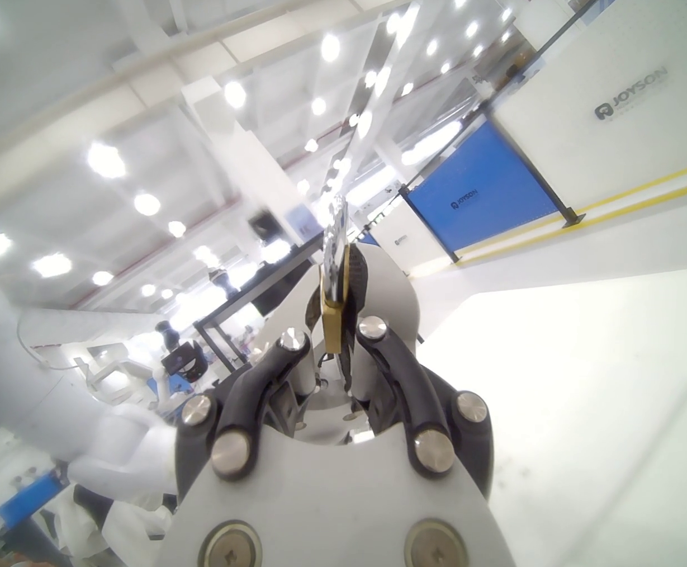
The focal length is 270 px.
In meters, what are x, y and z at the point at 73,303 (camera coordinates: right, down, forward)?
(-4.518, 0.343, 4.268)

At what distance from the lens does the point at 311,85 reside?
11.319 ft

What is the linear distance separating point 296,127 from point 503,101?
312.4 centimetres

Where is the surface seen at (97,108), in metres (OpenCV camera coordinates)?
(-2.007, -1.415, 1.963)

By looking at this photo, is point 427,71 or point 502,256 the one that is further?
point 427,71

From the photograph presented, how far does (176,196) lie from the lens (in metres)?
3.773

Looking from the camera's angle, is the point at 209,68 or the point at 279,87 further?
the point at 279,87

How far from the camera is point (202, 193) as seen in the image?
4059mm

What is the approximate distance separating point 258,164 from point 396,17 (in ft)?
8.937

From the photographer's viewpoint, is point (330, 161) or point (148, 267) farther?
point (330, 161)

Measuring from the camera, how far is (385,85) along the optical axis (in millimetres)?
3914

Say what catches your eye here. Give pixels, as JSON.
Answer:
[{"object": "brass padlock", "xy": [331, 322]}]

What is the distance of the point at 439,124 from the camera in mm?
5556

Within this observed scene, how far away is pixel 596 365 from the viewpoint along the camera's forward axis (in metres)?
0.302

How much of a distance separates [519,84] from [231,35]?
2.470 metres

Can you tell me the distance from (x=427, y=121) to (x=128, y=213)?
5.761m

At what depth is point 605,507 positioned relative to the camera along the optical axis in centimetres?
19.3

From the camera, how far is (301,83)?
3300 mm
